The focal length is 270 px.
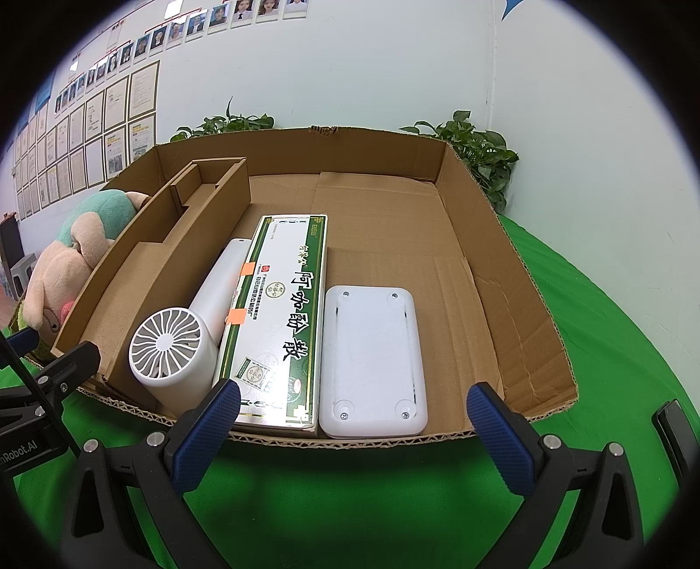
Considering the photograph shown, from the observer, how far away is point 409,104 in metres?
1.046

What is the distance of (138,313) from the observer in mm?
154

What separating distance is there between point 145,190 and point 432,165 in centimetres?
48.8

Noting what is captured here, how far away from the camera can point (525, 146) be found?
783 mm

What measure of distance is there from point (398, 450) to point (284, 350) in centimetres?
10.2

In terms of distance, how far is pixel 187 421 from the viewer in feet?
0.244

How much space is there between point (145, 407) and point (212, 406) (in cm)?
12.8

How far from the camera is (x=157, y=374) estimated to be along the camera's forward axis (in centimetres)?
12.9

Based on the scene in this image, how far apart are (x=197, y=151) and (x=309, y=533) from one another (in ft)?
1.675

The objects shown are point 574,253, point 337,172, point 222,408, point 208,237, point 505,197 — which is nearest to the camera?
point 222,408

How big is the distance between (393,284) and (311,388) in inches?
5.26

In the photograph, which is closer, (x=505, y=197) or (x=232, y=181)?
(x=232, y=181)

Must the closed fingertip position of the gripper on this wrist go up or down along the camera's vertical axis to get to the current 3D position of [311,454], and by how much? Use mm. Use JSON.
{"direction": "down", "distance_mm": 60}

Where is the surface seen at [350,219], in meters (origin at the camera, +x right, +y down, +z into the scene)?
(0.001, -0.103, 0.321)

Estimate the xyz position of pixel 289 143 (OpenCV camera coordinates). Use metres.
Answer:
(-0.093, -0.250, 0.362)

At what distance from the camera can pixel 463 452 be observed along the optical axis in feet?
0.515

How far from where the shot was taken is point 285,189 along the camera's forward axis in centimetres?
36.8

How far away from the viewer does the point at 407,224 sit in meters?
0.321

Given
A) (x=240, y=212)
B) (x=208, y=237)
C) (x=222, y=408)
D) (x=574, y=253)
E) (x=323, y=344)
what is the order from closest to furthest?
(x=222, y=408) → (x=323, y=344) → (x=208, y=237) → (x=240, y=212) → (x=574, y=253)

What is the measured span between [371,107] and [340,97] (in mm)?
161

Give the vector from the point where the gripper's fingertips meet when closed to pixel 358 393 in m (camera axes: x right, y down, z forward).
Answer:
(0.005, 0.022, 0.040)

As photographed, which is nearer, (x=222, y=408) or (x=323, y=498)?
(x=222, y=408)

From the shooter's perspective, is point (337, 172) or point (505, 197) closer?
point (337, 172)

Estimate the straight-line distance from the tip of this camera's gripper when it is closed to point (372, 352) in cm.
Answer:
6.5

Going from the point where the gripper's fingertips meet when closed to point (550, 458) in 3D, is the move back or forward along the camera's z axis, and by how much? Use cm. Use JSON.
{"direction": "back", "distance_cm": 7.8}

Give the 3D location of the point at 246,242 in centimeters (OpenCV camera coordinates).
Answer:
(-10.5, -6.2, 25.6)

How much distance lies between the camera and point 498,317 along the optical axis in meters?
0.217
